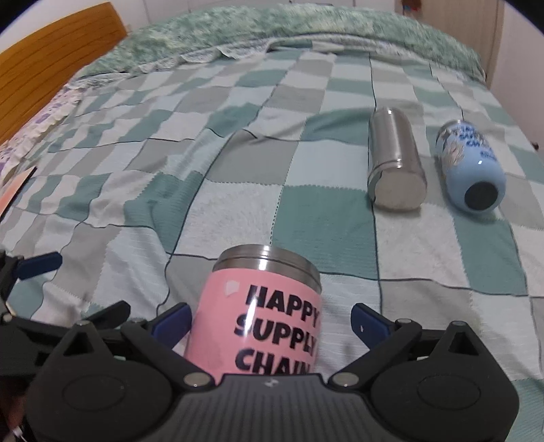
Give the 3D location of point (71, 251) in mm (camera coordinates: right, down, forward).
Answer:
(-265, 7, 254)

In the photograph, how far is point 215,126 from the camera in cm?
36.8

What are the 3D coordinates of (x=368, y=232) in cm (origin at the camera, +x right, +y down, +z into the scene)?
(9.4, -1.3, 23.8)

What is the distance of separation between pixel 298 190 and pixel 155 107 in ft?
1.442

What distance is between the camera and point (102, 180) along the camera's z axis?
321mm

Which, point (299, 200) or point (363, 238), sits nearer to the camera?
point (363, 238)

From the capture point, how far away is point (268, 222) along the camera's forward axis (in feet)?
0.833

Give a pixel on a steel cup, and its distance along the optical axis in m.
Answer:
(396,163), 0.222 m

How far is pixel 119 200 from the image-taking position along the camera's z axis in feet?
0.926

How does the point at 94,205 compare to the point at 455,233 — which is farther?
the point at 94,205

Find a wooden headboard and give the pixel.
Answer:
(51, 64)

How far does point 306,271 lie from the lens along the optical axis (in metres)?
0.152

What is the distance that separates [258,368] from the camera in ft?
0.368

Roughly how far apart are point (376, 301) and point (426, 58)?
33.02 inches

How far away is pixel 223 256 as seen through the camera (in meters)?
0.159

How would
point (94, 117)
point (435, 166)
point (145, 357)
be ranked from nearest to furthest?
point (145, 357) < point (435, 166) < point (94, 117)

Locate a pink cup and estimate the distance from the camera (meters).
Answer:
[262,320], 0.125 meters

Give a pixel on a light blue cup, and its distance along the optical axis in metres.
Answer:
(471, 166), 0.201 metres

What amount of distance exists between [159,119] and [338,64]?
1.544 feet

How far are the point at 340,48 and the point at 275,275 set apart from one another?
0.778m

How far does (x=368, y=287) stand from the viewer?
0.673ft
